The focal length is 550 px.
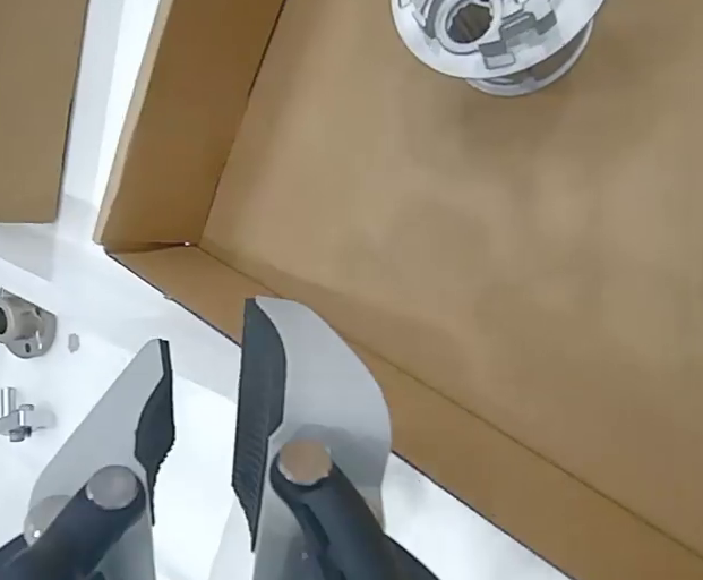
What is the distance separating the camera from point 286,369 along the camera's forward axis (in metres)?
0.100

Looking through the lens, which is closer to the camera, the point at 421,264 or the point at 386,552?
the point at 386,552

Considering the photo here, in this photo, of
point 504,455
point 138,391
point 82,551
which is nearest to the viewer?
point 82,551

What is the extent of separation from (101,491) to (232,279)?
176mm

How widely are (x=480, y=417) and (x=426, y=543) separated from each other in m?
0.069

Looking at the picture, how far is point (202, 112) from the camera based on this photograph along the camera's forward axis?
0.741ft

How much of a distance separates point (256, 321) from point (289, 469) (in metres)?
0.038

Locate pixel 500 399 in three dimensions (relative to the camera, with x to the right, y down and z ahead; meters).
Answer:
(0.056, 0.044, 0.225)

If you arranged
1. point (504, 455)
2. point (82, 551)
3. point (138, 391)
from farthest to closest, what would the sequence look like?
point (504, 455)
point (138, 391)
point (82, 551)

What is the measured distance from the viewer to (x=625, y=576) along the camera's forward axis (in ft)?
0.573

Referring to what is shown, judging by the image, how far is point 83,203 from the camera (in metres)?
0.304

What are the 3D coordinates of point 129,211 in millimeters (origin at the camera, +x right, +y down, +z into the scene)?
(-93, -31, 216)

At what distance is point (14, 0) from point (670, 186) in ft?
0.959

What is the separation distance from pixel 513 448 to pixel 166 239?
0.168 meters

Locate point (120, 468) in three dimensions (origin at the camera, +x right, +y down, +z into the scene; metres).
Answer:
(-0.037, 0.030, 0.081)

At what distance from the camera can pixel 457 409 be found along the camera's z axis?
227 mm

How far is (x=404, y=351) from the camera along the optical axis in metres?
0.237

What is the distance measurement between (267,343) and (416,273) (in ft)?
0.436

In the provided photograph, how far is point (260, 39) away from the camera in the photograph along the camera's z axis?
23.6 centimetres

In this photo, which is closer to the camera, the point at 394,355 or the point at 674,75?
the point at 674,75

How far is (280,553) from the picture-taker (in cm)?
8.5

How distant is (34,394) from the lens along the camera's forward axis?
0.344 metres

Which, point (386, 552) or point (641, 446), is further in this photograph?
point (641, 446)
